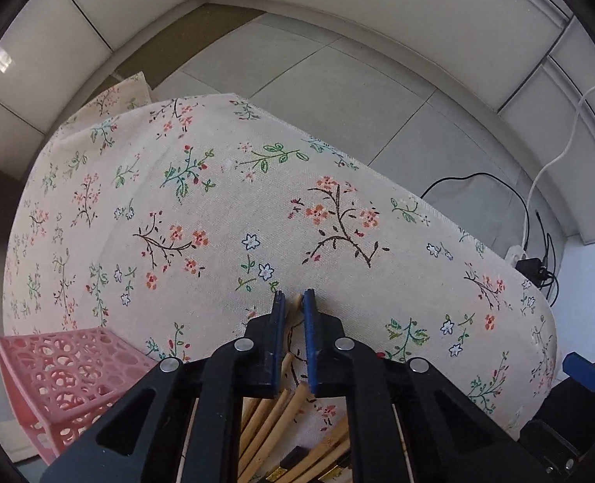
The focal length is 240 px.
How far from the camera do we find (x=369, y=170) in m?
0.133

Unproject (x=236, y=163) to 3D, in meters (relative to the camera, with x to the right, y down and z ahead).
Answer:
(-0.034, -0.043, 0.126)

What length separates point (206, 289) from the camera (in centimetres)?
11.6

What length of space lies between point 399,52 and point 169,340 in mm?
658

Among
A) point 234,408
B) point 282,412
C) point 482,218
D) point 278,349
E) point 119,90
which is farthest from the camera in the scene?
point 482,218

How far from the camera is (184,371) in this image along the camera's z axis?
0.065 metres

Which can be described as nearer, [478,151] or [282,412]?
[282,412]

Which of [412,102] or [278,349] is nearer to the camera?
[278,349]

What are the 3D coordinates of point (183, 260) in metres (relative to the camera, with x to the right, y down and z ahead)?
(-0.062, 0.010, 0.120)

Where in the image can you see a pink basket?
(58, 379)

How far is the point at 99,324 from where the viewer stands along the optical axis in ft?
0.385

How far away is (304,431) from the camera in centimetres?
10.0

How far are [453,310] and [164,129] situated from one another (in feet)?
0.700

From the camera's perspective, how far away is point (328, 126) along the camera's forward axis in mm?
409

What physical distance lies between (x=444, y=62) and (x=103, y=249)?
0.611 metres

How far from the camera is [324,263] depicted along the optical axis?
0.114 m

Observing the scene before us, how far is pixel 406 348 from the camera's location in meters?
0.104

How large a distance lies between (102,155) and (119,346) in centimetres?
14.9
